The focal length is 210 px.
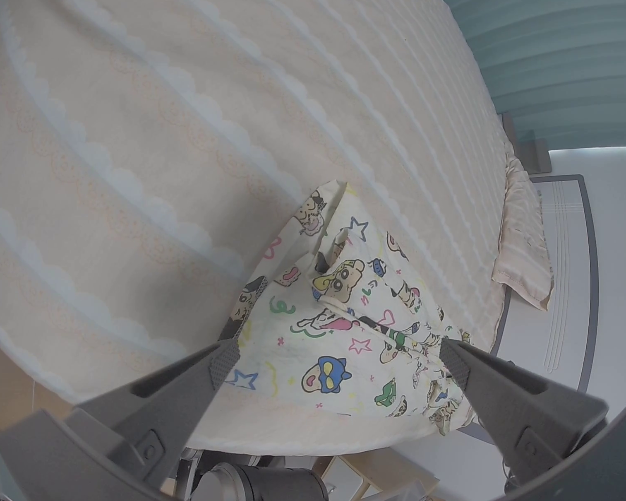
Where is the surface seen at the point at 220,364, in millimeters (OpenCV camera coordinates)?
(-42, 50, 86)

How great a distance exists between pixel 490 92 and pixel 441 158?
1.334 m

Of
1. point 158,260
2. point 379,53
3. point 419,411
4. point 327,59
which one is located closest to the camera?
point 158,260

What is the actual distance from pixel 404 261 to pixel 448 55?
2.071 ft

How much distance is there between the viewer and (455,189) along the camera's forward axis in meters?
0.359

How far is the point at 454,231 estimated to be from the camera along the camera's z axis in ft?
1.179

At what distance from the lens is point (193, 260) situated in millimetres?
139

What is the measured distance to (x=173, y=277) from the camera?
0.436 feet

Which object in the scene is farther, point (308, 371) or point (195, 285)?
point (308, 371)

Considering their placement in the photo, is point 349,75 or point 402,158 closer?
point 349,75

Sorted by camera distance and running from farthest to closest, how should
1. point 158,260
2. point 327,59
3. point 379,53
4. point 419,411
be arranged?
point 419,411
point 379,53
point 327,59
point 158,260

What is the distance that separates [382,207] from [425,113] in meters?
0.217

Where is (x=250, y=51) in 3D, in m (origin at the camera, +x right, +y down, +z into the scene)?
(-0.060, -0.171, 0.142)

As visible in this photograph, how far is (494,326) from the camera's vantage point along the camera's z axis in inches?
26.80

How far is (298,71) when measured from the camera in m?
0.167

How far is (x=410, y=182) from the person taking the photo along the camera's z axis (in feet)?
0.879

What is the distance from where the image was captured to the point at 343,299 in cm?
18.4

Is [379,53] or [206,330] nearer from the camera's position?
[206,330]

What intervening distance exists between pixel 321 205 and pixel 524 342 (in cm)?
105.6

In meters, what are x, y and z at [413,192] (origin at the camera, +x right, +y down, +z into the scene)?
(0.139, -0.081, 0.272)

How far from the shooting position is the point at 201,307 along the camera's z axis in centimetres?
14.3

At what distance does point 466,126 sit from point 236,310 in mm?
628

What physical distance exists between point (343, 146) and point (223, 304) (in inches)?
7.10
